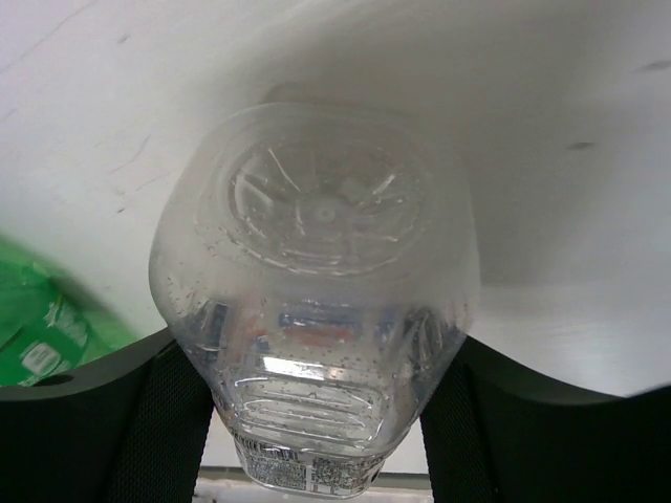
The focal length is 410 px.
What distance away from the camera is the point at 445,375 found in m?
0.093

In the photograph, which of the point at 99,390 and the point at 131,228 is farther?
the point at 131,228

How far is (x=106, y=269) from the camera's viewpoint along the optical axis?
6.94 inches

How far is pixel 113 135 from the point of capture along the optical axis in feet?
0.381

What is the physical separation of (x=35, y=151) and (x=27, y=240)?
0.060 m

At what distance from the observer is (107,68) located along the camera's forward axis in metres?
0.100

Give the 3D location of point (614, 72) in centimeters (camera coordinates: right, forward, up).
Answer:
(5.6, 8.2, 3.7)

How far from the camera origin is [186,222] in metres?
0.128

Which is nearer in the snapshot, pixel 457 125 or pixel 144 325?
pixel 457 125

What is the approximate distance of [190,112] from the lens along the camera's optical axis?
0.106 m

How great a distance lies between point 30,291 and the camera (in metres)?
0.181

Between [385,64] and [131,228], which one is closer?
[385,64]

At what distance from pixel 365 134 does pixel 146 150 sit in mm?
64

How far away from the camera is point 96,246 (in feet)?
0.537

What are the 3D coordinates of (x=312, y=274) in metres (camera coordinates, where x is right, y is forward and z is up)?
(-0.006, 0.117, -0.005)

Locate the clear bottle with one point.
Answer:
[315,210]

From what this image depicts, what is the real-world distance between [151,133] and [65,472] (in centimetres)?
8.5

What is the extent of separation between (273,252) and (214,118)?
0.128 feet
